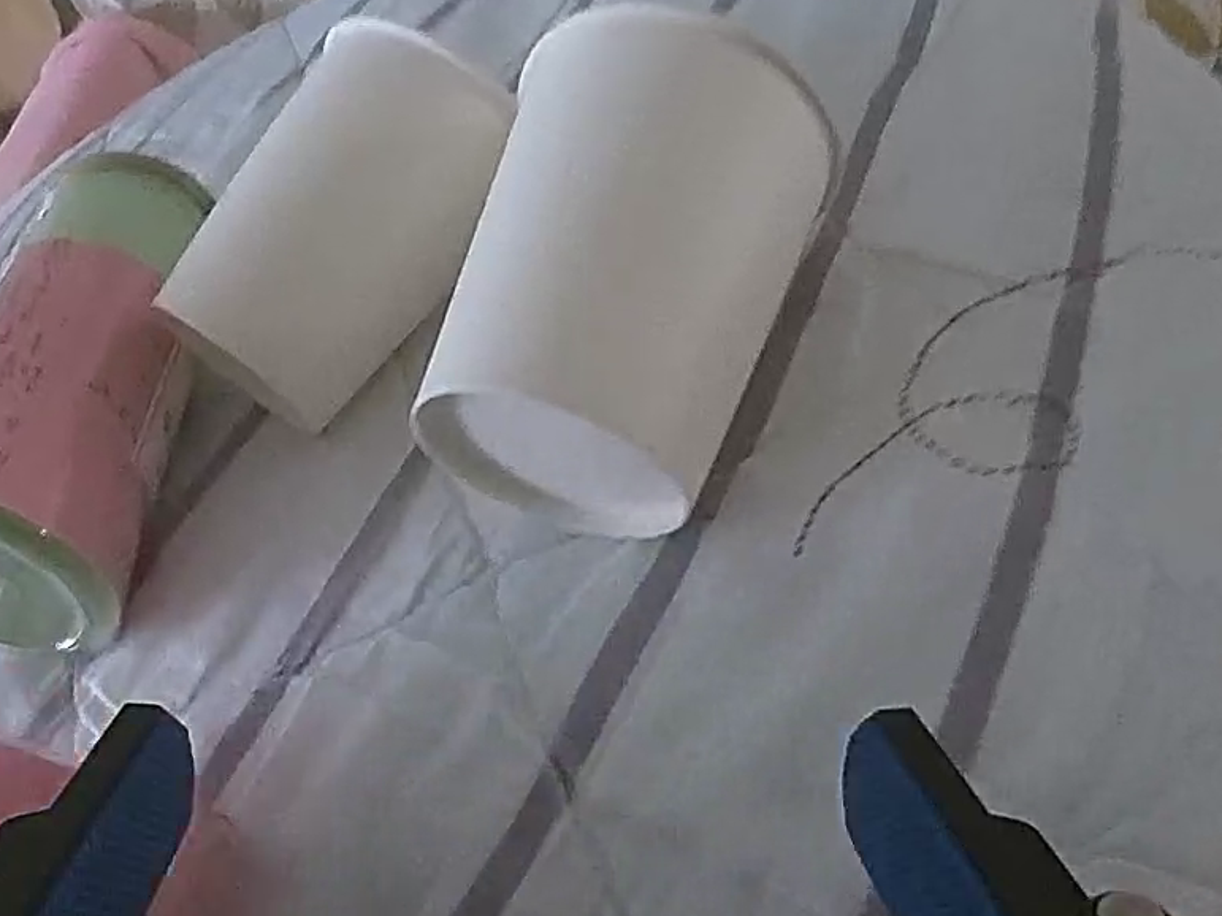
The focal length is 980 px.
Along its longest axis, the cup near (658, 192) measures ten centimetres.
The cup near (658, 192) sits sixteen centimetres from the camera.
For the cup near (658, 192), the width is six centimetres.
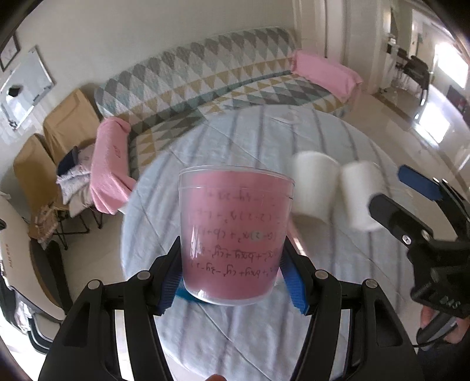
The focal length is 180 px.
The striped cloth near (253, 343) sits seventeen centimetres from the camera.
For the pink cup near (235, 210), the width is six centimetres.
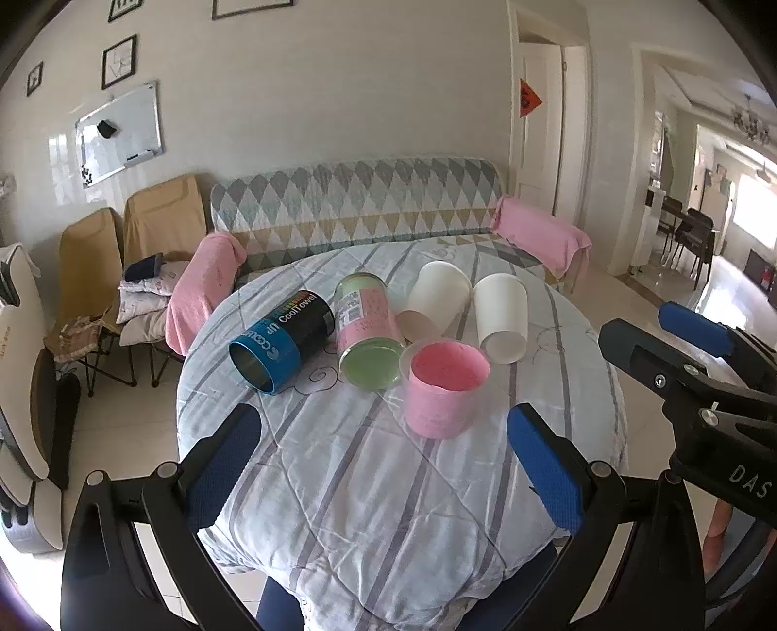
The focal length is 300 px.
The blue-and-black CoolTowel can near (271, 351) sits twenty-six centimetres from the camera.
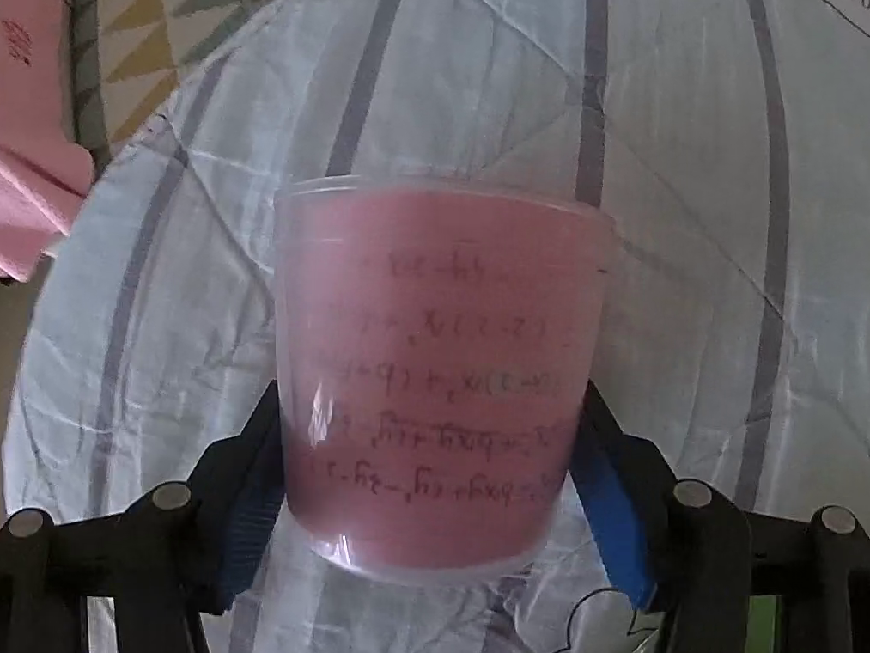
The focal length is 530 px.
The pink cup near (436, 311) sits eight centimetres from the camera.
